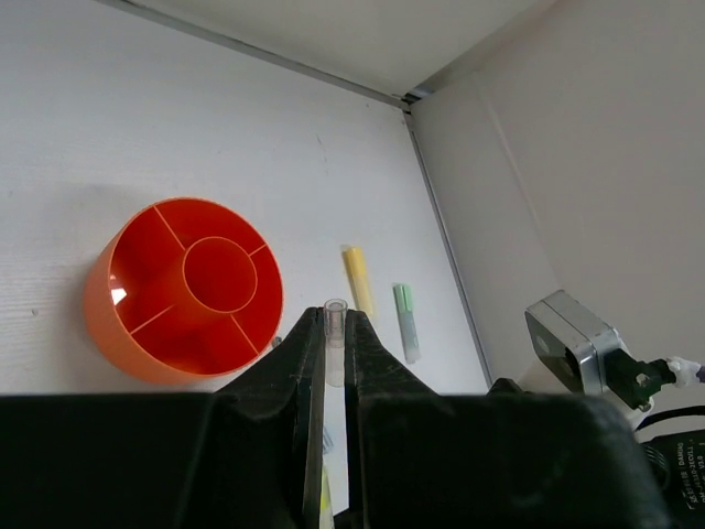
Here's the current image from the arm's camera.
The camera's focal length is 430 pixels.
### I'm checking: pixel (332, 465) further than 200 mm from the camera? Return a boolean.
False

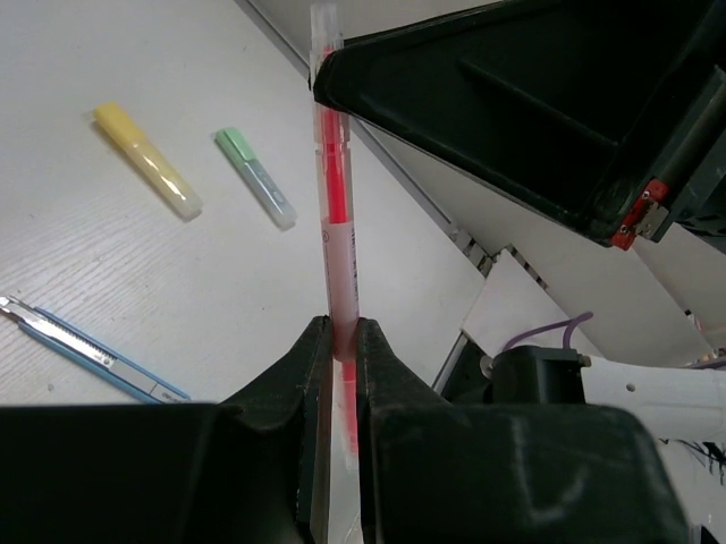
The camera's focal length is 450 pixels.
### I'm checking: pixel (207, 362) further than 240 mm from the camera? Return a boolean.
True

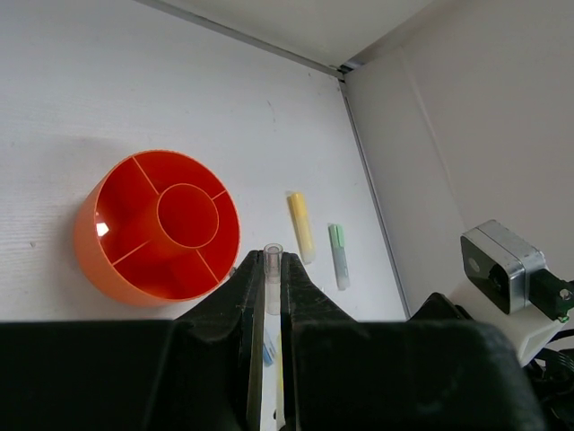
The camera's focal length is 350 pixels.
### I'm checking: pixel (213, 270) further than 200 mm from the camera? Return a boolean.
True

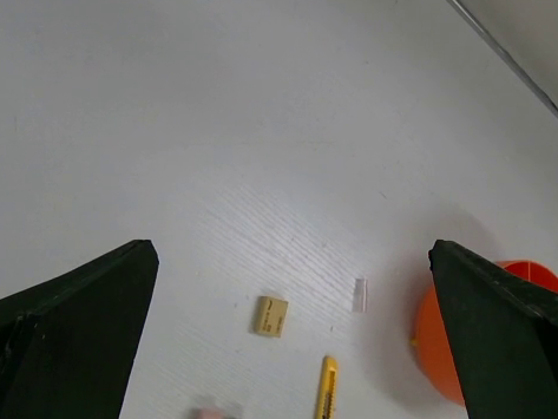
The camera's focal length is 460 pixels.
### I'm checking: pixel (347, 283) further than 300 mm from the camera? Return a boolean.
True

